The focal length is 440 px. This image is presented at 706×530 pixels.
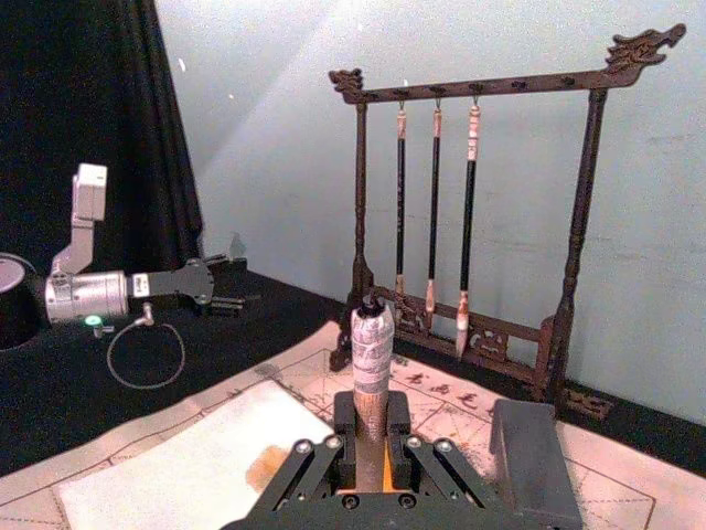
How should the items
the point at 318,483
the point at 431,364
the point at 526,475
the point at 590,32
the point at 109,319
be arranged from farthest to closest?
1. the point at 431,364
2. the point at 109,319
3. the point at 590,32
4. the point at 526,475
5. the point at 318,483

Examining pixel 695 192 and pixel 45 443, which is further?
pixel 45 443

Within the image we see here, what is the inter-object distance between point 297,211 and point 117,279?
1.319ft

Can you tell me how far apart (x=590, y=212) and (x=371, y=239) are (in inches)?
13.11

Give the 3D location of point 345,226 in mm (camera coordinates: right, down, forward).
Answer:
(-8, -66, 753)

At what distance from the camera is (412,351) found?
0.611 meters

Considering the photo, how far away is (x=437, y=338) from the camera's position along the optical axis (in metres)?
0.512

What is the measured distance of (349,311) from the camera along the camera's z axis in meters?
0.567

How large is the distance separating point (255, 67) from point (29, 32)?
47.3cm

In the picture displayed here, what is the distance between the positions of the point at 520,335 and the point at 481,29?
357 mm

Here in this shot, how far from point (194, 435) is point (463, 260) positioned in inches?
13.26

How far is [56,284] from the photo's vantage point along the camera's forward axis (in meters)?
0.449

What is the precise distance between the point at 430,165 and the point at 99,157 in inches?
30.46

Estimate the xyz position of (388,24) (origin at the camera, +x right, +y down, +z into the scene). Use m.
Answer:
(0.053, -0.330, 0.591)

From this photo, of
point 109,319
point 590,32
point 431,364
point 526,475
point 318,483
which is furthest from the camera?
point 431,364

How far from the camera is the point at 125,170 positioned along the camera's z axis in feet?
3.303

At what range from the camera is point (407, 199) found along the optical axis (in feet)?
2.121

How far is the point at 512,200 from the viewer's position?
537 mm

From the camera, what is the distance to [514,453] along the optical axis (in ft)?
1.102

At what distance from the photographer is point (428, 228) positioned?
634 millimetres

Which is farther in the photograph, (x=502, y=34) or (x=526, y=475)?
(x=502, y=34)

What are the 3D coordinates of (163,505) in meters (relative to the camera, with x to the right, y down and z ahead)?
(-0.161, 0.207, 0.371)

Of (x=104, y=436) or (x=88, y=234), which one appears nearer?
(x=88, y=234)
